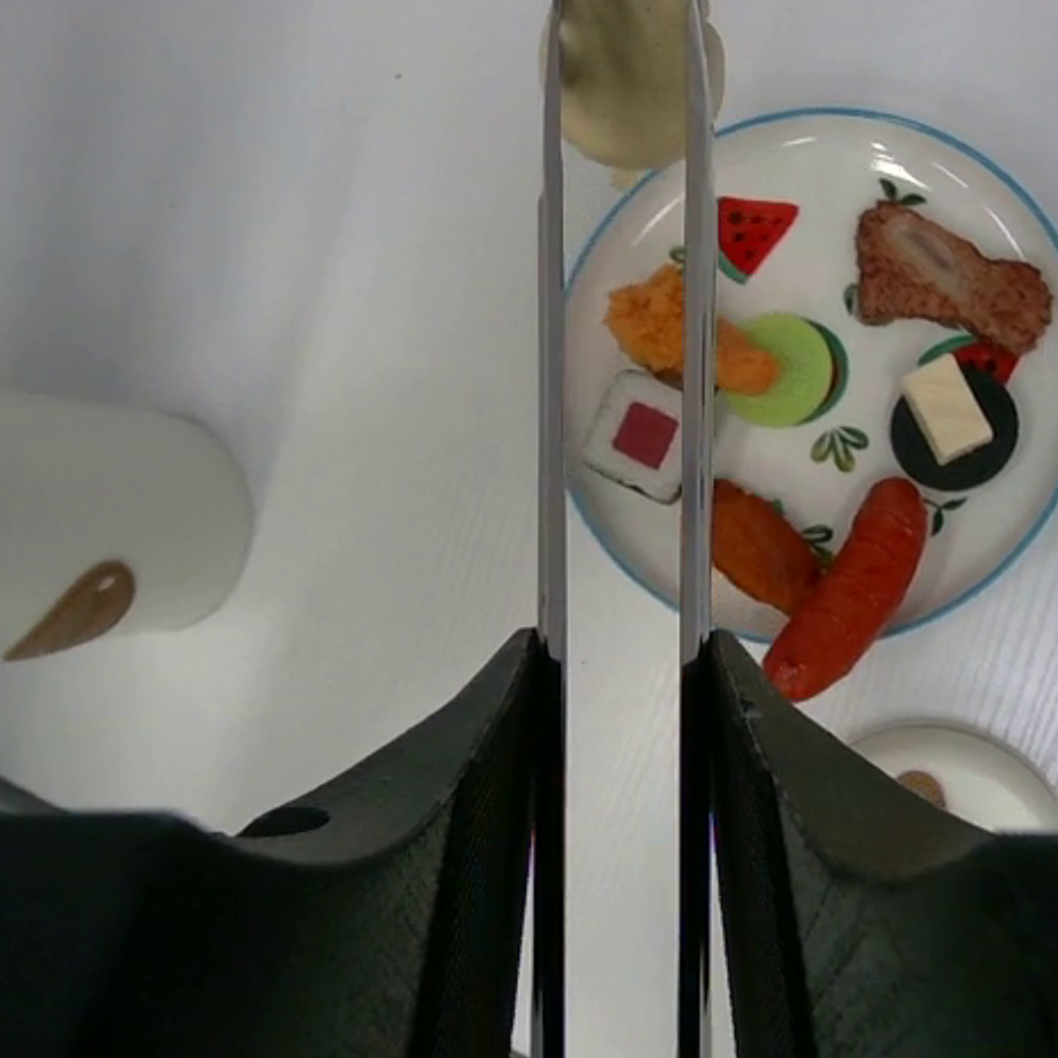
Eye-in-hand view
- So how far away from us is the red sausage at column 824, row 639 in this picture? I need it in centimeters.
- 31.2 cm
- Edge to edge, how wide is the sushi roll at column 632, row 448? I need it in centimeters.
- 3.6 cm
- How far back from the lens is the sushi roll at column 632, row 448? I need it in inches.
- 13.4 in
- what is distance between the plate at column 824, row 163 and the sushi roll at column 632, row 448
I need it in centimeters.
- 13.5 cm
